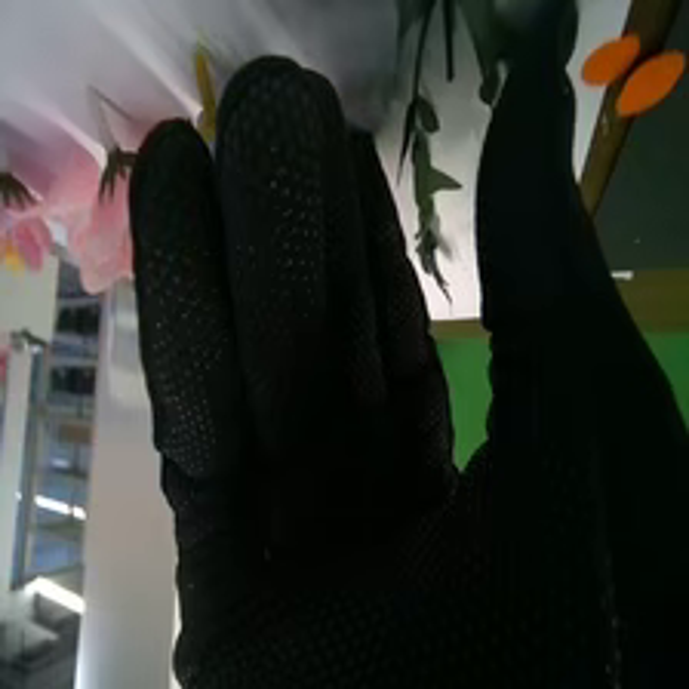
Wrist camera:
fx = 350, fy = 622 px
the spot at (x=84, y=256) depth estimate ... 4.8 inches
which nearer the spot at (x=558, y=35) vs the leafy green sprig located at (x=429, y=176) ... the spot at (x=558, y=35)
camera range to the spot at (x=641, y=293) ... 8.9 inches
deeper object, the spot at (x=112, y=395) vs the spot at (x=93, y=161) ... the spot at (x=112, y=395)
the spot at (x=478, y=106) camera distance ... 4.3 inches
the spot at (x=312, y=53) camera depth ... 4.0 inches
